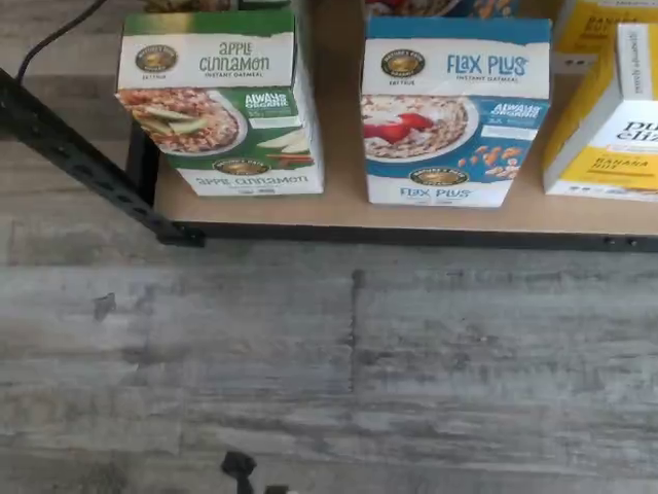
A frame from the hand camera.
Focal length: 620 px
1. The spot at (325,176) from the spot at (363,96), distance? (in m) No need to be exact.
0.21 m
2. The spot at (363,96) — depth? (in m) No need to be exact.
0.41 m
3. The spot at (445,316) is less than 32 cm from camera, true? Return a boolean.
false
